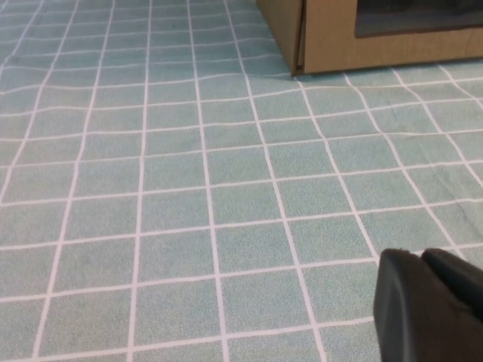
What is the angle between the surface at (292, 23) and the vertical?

around 0 degrees

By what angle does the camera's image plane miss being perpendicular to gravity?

around 48 degrees

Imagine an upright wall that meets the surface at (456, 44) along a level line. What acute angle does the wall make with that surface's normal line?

around 87 degrees

